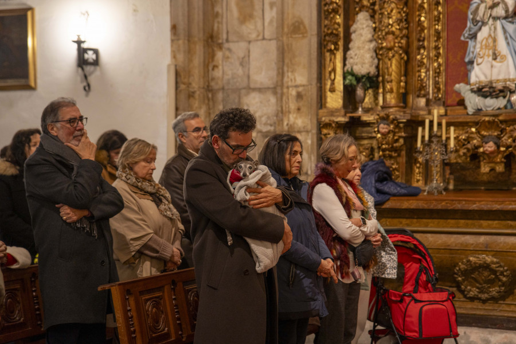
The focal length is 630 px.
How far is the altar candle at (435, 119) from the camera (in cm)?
585.9
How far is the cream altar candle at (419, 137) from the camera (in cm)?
604.7
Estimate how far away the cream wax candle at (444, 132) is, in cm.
617.2
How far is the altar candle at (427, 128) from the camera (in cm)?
596.5
